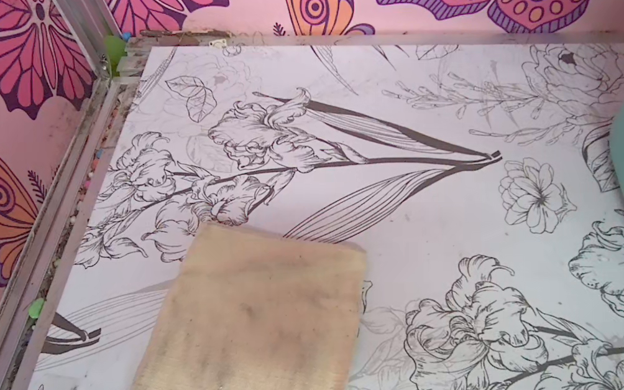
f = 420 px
> What is the distance between the camera and the spot at pixel 614,24?
Options: 29.0 in | 5.8 in | 17.0 in | 9.9 in
17.0 in
> How far away from the viewer does the spot at pixel 421,313 sit?
Options: 7.1 in | 11.1 in
11.1 in
> which is nearer, the spot at pixel 17,269 or the spot at pixel 534,369
Options: the spot at pixel 17,269 | the spot at pixel 534,369
the spot at pixel 534,369
> Which has the larger distance to the camera, the spot at pixel 246,29 or the spot at pixel 19,74?
Options: the spot at pixel 246,29 | the spot at pixel 19,74
the spot at pixel 246,29
